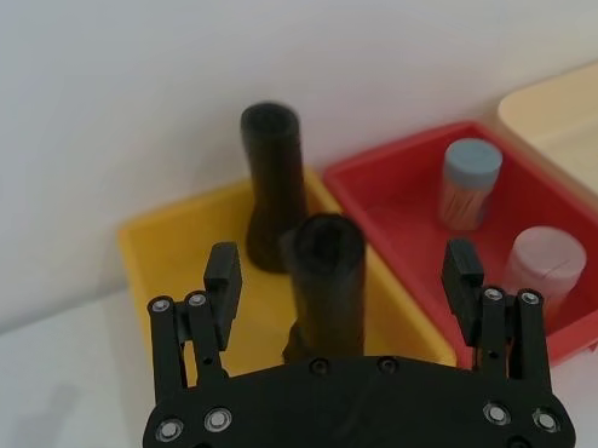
Measured from the camera, the closer of pixel (408,136) and the bag at pixel (327,283) is the bag at pixel (327,283).
Of pixel (247,269) and pixel (288,202), nearest the camera position is pixel (288,202).
From the viewpoint, pixel (356,76) is farther than pixel (384,316) by approximately 2.2 inches.
The distance from the bag at pixel (327,283) to pixel (356,76) is 9.5 inches.
The range from the camera to pixel (257,447) is 4.0 inches.
